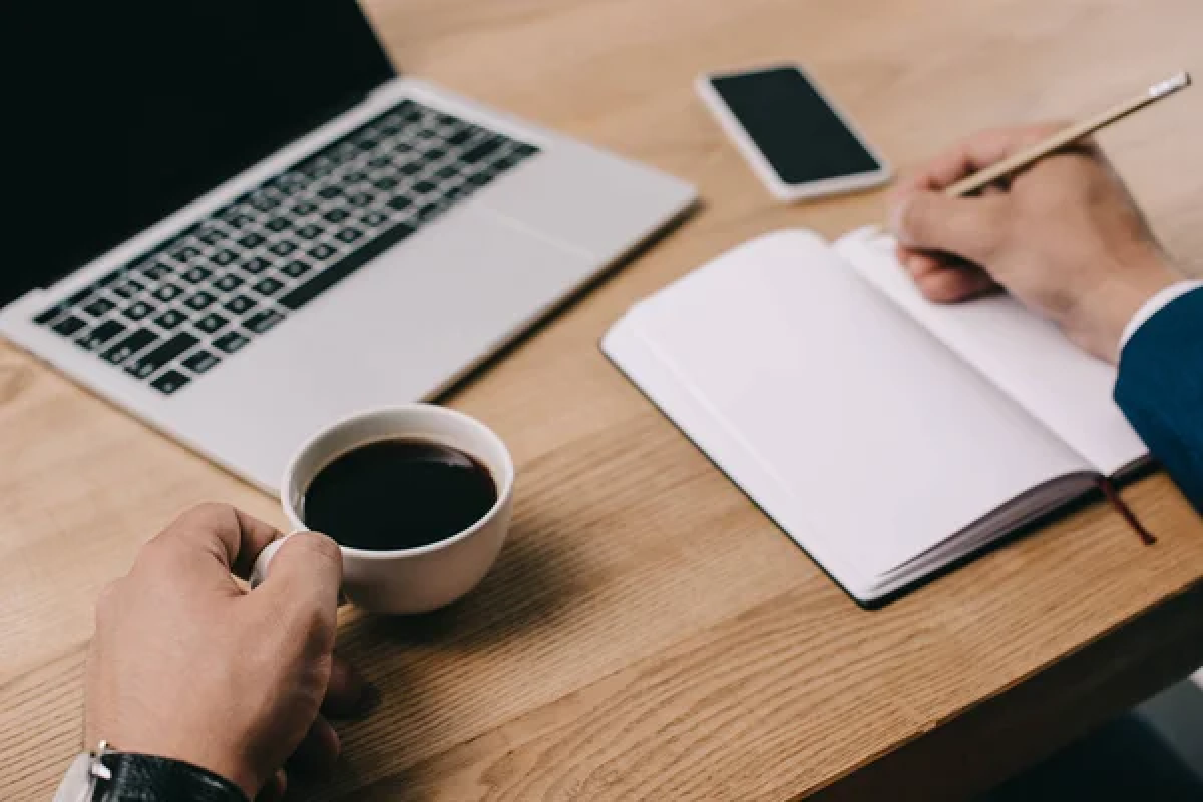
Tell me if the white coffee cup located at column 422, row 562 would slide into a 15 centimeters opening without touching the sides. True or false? true
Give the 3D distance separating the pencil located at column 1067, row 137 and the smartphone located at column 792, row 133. Around 19.4 centimeters, point to point.
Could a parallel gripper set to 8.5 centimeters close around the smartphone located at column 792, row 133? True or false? true
